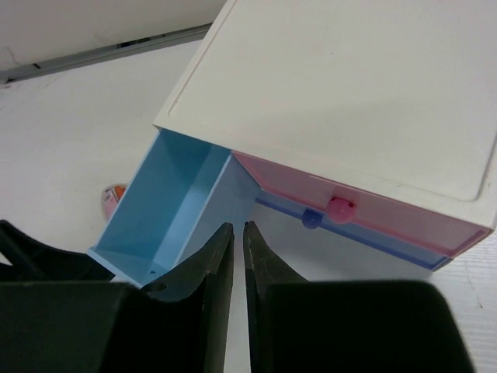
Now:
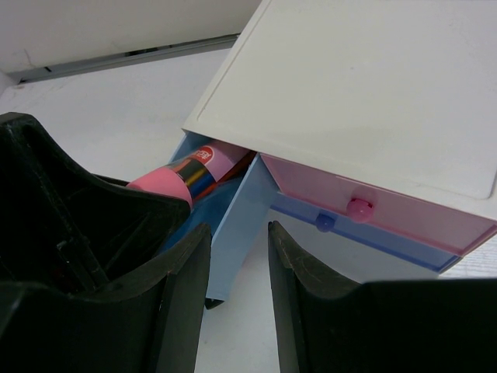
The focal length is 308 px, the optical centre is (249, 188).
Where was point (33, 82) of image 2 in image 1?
[20, 81]
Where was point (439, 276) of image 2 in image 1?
[432, 273]
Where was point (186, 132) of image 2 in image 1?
[159, 128]
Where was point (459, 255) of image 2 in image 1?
[449, 256]
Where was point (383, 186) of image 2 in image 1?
[360, 186]
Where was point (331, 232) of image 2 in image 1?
[322, 228]
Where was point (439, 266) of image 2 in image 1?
[432, 264]
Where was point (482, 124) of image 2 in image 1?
[470, 113]
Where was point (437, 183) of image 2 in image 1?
[419, 182]
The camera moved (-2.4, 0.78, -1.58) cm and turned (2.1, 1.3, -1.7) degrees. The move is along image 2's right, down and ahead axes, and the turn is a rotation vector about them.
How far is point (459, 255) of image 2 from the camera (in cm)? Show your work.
In image 1: (449, 256)
Lens distortion: small
Corrected for the turn = (449, 256) rotated by (-2.1, -1.3, 1.7) degrees = (439, 273)
Disparity in x = 439 - 459 = -20 px
Pixels from centre = 439 - 249 = 190 px
Depth = (focal length × move right - pixels from centre × move ahead) / disparity = (308 × (-2.4) - 190 × (-1.58)) / (-20) = (-739.2 - (-300.2)) / (-20) = -439 / (-20) = 21.9 cm
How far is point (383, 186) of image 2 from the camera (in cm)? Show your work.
In image 1: (360, 186)
Lens distortion: small
Corrected for the turn = (360, 186) rotated by (-2.1, -1.3, 1.7) degrees = (352, 200)
Disparity in x = 352 - 383 = -31 px
Pixels from centre = 352 - 249 = 103 px
Depth = (focal length × move right - pixels from centre × move ahead) / disparity = (308 × (-2.4) - 103 × (-1.58)) / (-31) = (-739.2 - (-162.74)) / (-31) = -576.46 / (-31) = 18.6 cm
